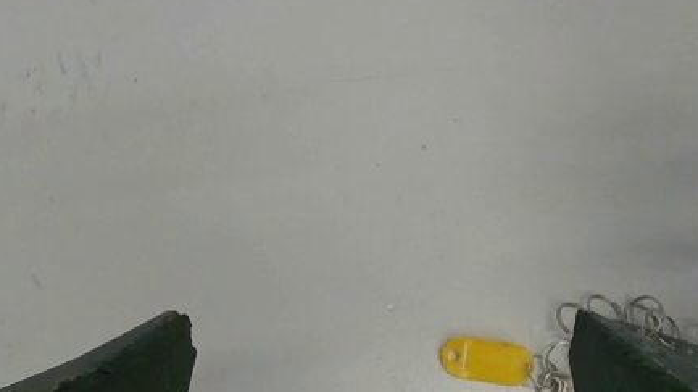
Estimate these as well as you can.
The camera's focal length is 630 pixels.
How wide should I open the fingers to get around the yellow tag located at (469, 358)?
0.8 inches
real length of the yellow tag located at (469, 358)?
2.0 inches
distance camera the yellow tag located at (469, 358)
13.2 inches
